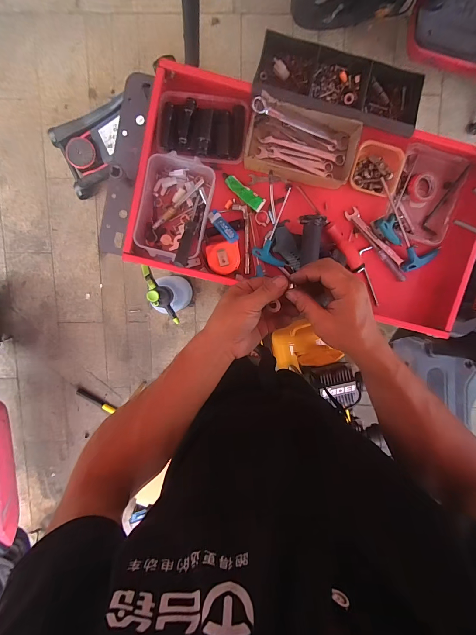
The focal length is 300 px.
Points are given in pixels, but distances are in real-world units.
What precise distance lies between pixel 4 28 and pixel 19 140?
389 millimetres

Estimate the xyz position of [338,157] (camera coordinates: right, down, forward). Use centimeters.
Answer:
(19.3, -30.7, 57.7)

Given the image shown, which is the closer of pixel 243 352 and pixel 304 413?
pixel 243 352

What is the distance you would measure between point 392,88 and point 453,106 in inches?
32.34

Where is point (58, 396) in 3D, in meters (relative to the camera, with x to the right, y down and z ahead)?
(-0.770, 0.340, 1.287)

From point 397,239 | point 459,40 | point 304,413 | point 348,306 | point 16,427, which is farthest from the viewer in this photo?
point 16,427

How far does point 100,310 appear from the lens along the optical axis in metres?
1.266

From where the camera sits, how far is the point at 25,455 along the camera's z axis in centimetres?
128.9

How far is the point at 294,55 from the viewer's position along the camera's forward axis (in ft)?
1.793

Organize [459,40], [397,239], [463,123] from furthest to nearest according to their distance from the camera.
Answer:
[463,123] > [459,40] > [397,239]

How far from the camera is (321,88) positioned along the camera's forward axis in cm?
56.5

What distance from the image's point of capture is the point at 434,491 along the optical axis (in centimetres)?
32.7

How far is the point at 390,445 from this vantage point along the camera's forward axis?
1.248 ft

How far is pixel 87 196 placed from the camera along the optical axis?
3.861 ft

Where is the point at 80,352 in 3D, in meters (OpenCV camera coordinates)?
(-0.677, 0.151, 1.289)

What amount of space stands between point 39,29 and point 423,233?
60.57 inches

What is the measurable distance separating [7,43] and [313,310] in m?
1.609

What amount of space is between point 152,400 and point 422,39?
50.64 inches

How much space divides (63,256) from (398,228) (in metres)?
1.219

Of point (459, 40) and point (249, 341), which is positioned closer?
point (249, 341)

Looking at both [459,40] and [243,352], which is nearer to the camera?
[243,352]

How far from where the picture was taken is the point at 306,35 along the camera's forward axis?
1.088 m

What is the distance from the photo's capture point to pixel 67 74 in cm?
115.2
